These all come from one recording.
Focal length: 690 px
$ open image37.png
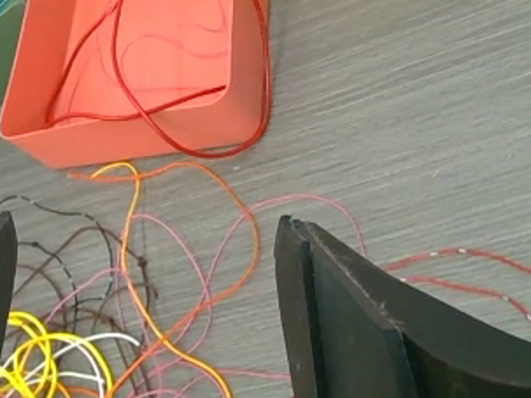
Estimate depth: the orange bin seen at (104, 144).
0.464 m.

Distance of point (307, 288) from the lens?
0.134 m.

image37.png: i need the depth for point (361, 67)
0.451 m.

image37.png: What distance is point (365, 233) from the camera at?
0.409 m.

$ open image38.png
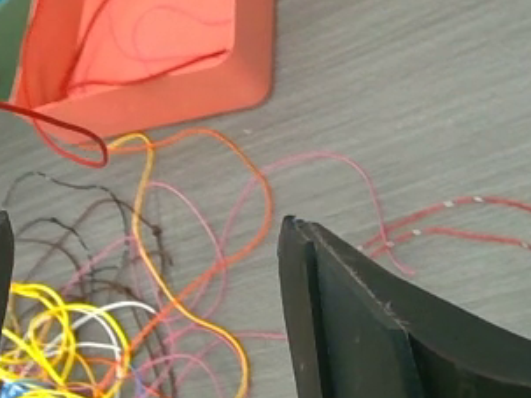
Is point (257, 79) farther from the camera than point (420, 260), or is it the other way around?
Point (257, 79).

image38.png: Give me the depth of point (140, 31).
0.527 m.

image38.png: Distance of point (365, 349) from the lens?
0.102 m.

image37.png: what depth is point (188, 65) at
0.503 m.

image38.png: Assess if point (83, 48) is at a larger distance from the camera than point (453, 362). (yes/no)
Yes.

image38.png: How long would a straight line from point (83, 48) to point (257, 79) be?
0.193 m.

